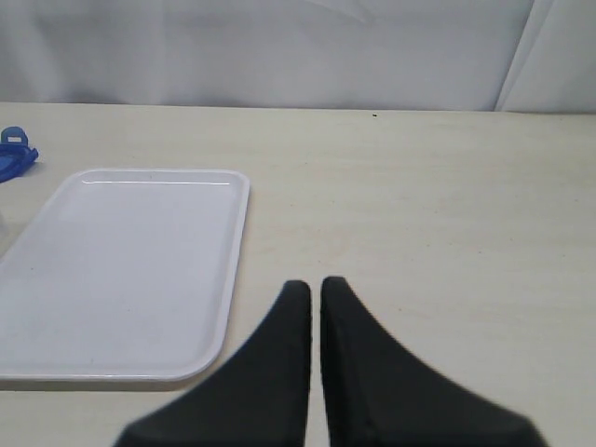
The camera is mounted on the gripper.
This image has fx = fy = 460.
Query: How much distance lies between the blue lid near (x=14, y=158) and the tray near (x=122, y=270), point to point? Measure in centimeters. Format: JSON
Result: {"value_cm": 23.2}
Query: Check if the tray near (x=122, y=270) is closer to camera than the blue lid near (x=14, y=158). Format: JSON
Result: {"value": true}
Query: Who's farther from the camera here, point (x=237, y=200) or point (x=417, y=167)? Format: JSON
Result: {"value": "point (x=417, y=167)"}
